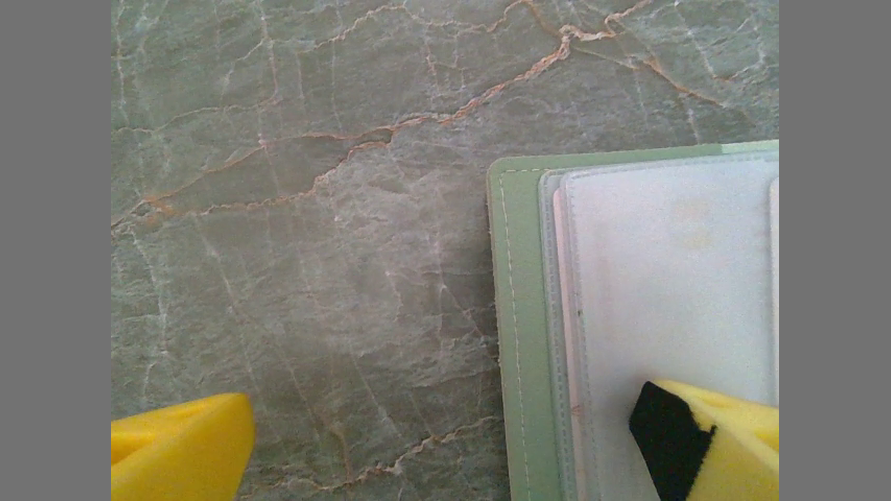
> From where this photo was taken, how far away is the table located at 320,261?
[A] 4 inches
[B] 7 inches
[A] 4 inches
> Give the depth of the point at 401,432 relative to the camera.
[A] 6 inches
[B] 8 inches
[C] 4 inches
[C] 4 inches
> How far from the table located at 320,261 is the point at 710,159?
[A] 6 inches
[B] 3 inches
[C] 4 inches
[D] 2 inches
[C] 4 inches
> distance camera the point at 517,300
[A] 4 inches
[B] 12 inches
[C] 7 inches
[A] 4 inches
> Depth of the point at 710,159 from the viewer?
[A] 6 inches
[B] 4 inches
[B] 4 inches
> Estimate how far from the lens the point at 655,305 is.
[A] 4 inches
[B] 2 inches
[A] 4 inches
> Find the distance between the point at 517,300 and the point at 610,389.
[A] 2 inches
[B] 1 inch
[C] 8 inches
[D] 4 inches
[B] 1 inch
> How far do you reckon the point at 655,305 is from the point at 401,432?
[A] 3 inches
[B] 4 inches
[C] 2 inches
[A] 3 inches
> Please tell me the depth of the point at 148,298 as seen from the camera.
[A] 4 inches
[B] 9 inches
[A] 4 inches
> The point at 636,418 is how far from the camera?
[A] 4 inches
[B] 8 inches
[A] 4 inches
